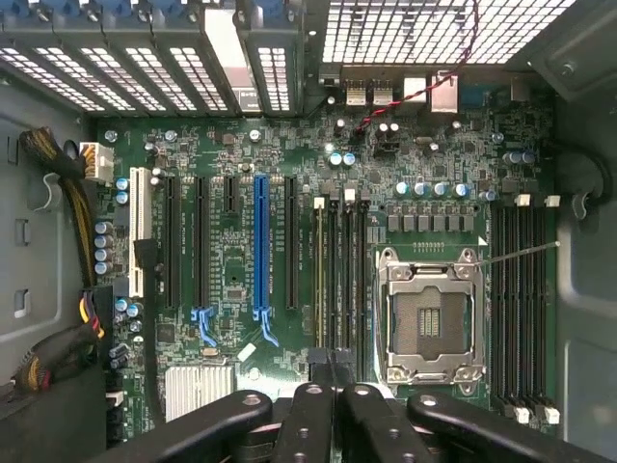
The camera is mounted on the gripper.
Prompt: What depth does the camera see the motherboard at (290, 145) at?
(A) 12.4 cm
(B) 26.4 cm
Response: B

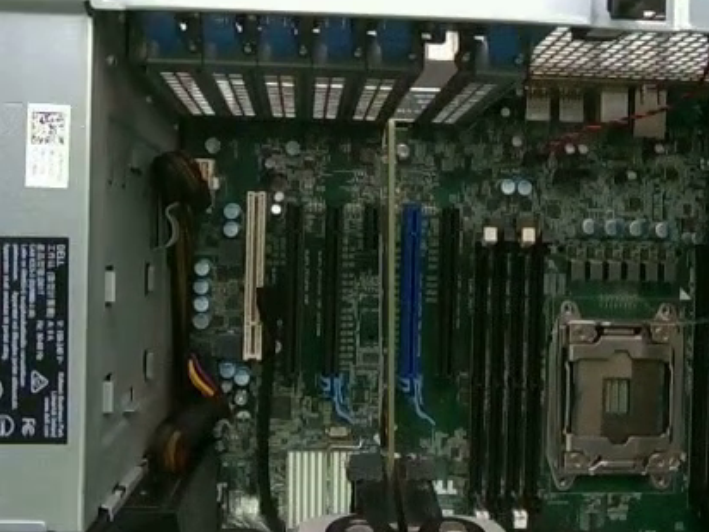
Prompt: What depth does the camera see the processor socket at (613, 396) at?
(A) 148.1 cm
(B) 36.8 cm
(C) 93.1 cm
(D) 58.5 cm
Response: B

